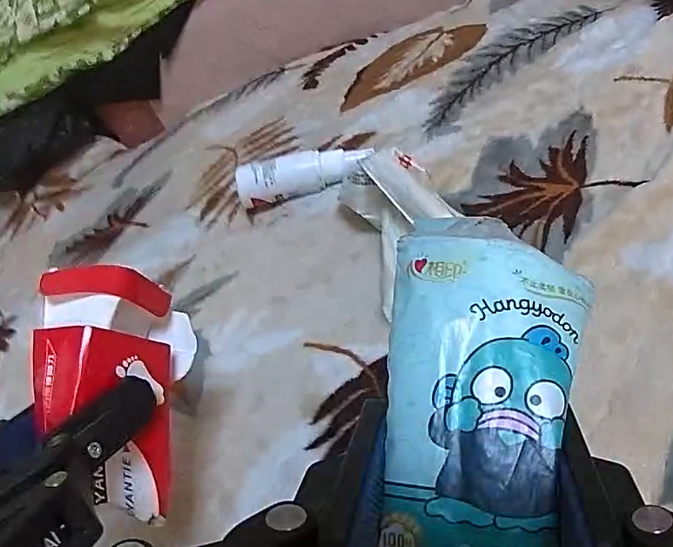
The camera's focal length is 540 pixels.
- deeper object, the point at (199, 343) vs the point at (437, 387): point at (199, 343)
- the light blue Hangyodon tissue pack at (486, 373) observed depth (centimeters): 9.8
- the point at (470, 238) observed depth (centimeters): 11.0
